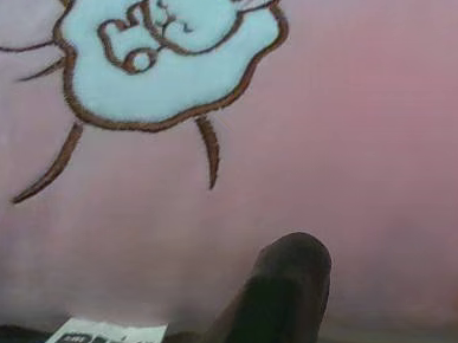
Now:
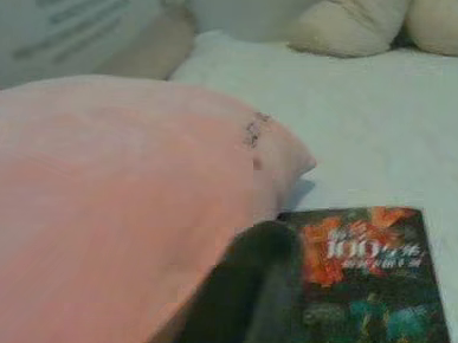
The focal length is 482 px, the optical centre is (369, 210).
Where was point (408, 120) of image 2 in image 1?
out of view
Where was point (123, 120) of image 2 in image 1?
out of view
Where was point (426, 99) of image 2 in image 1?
out of view
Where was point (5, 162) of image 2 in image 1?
out of view
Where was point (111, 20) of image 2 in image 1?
out of view
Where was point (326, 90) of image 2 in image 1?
out of view
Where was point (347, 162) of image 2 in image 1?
out of view
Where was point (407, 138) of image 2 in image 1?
out of view
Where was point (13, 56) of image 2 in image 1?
out of view
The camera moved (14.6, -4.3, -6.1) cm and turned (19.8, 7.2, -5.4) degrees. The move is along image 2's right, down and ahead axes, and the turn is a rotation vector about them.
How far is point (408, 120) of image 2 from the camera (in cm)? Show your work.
Same point in image 1: out of view, so can't triangulate
Estimated depth ≈ 75.3 cm
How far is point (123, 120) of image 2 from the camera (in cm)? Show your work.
Same point in image 1: out of view, so can't triangulate
Estimated depth ≈ 32.7 cm
